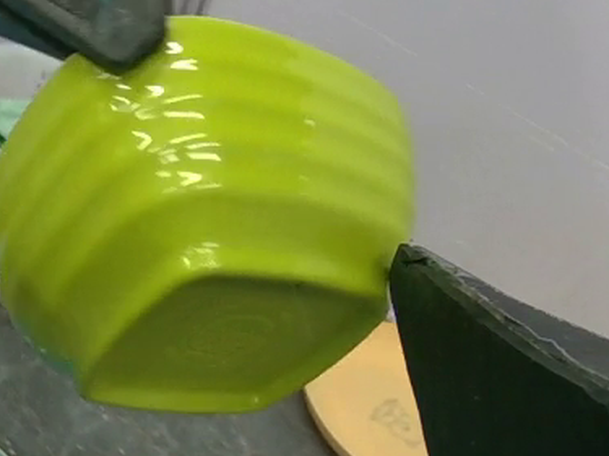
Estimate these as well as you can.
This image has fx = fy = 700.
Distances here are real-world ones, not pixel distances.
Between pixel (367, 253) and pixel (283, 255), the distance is 2.2 cm.
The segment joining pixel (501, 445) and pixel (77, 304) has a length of 7.9 cm.
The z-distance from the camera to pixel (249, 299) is 13.8 cm.
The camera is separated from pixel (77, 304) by 13.5 cm.
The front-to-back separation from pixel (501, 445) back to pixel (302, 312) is 4.3 cm.
